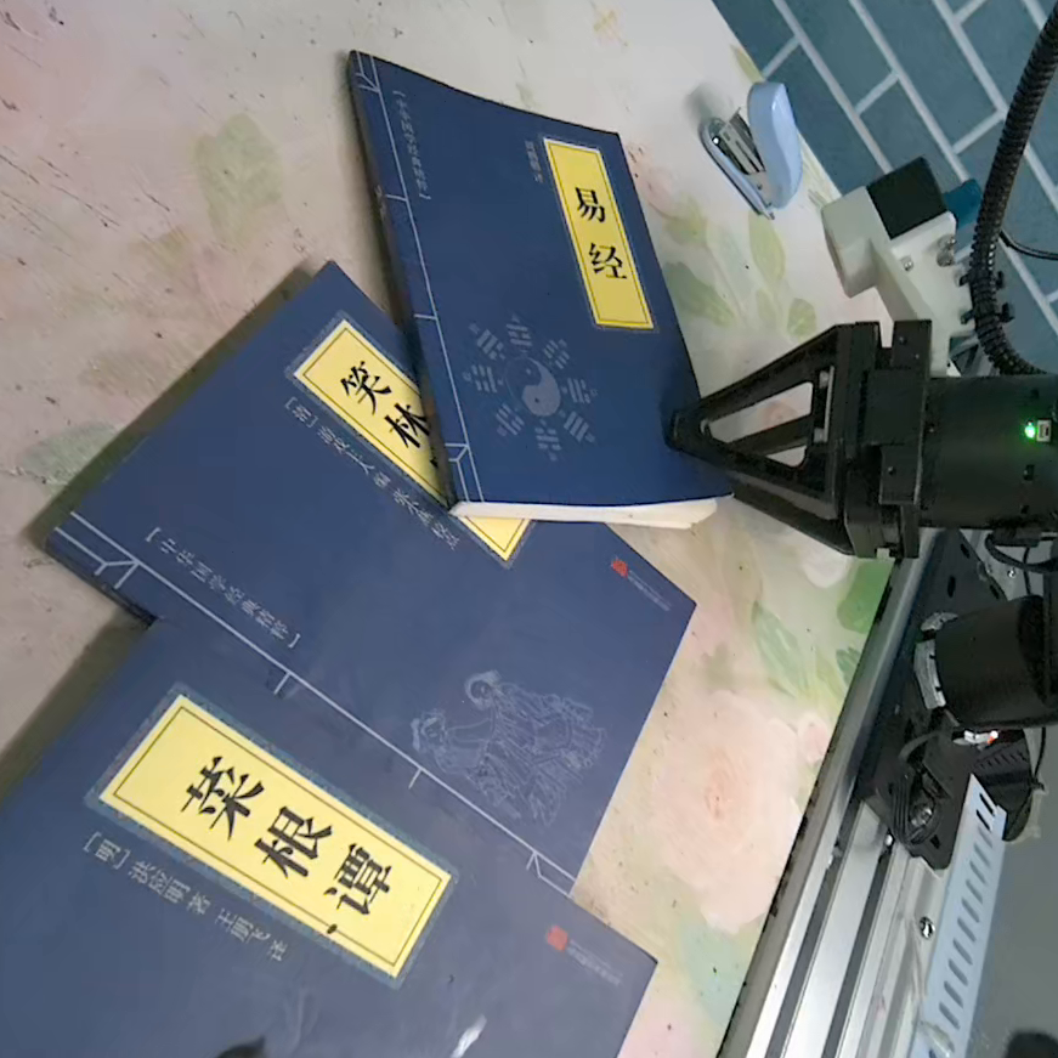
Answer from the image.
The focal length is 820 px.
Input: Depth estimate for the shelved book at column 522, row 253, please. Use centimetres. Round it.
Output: 34 cm
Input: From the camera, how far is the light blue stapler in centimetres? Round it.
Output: 47 cm
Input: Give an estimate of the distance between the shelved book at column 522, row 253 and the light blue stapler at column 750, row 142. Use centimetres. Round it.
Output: 21 cm
